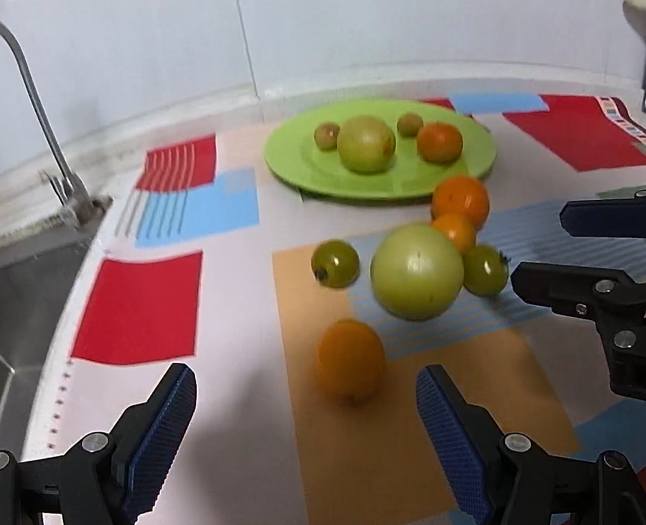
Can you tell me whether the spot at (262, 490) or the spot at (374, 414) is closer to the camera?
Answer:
The spot at (262, 490)
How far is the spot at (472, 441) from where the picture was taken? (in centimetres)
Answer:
Roughly 7.3 centimetres
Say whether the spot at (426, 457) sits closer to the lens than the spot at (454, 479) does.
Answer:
No
